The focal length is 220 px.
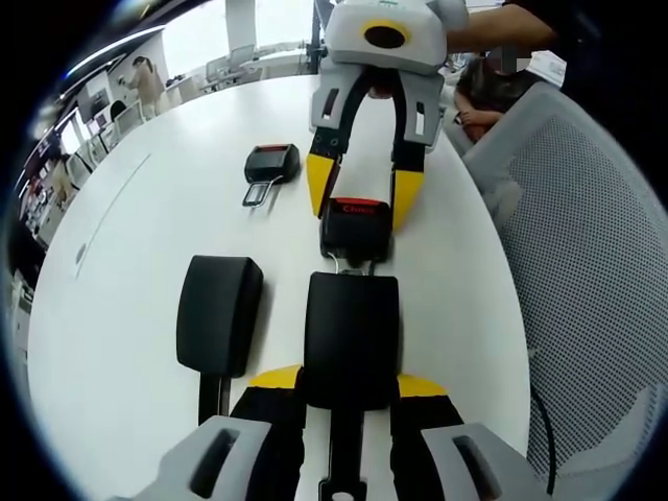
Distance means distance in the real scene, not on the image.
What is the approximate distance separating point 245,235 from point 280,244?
35 mm

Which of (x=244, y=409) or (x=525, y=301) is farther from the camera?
(x=525, y=301)

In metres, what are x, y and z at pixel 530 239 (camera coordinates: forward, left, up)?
(0.168, -0.195, 0.029)

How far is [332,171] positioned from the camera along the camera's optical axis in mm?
157

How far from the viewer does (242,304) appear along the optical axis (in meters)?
0.120

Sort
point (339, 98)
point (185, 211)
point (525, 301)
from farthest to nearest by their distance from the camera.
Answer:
1. point (185, 211)
2. point (525, 301)
3. point (339, 98)

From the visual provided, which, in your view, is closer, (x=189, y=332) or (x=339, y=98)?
(x=189, y=332)

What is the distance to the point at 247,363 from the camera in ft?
0.415

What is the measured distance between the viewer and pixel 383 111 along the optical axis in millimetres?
311

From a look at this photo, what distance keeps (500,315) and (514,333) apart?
0.021m

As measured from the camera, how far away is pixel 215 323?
0.112 meters

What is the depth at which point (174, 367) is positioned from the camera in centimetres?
11.8

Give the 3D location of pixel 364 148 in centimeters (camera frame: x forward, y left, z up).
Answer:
(24.1, -2.6, 14.4)

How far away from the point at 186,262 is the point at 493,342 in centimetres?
26.3

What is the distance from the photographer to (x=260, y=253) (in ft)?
0.547

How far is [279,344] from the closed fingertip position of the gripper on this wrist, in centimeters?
4.9

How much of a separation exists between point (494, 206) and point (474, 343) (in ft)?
0.598

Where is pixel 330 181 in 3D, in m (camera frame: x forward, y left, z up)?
(0.161, 0.010, 0.067)

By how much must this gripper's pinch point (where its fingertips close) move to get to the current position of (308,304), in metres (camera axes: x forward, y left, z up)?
(0.005, 0.023, 0.038)

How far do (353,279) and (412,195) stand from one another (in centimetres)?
8.1

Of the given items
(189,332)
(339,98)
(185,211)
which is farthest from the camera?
(185,211)

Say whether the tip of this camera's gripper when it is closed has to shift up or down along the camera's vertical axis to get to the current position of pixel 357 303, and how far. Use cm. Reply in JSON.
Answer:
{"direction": "up", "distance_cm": 3.9}

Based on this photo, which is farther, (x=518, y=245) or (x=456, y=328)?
(x=518, y=245)

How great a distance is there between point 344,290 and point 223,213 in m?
0.149

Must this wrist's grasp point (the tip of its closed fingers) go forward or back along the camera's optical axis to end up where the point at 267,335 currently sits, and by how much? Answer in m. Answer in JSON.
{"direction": "forward", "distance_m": 0.021}

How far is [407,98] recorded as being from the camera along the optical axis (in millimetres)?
123

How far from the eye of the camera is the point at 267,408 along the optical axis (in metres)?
0.068
